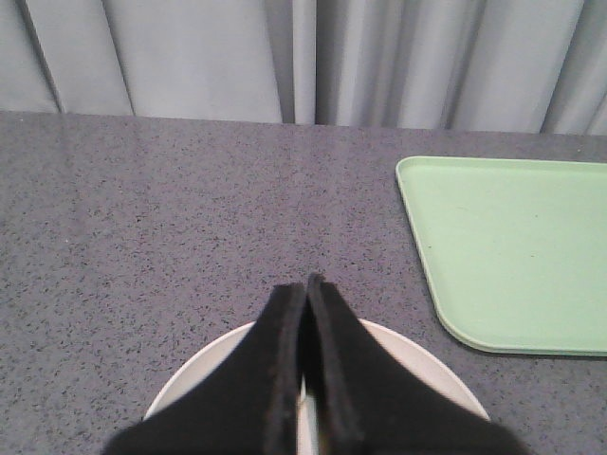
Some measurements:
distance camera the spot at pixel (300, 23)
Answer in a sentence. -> The spot at pixel (300, 23) lies at roughly 54.9 centimetres from the camera.
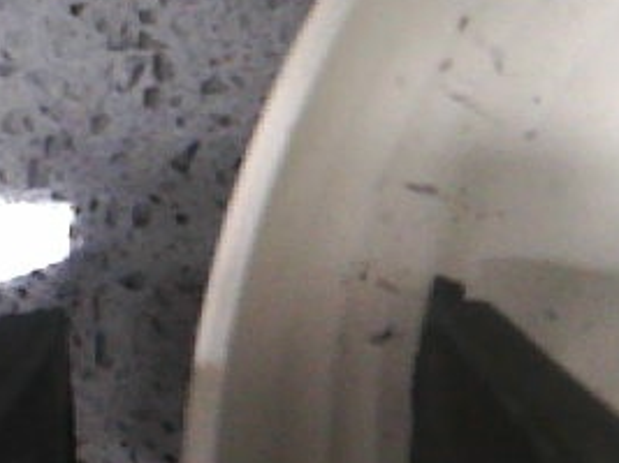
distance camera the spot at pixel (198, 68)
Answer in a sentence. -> The spot at pixel (198, 68) lies at roughly 13.0 centimetres from the camera.
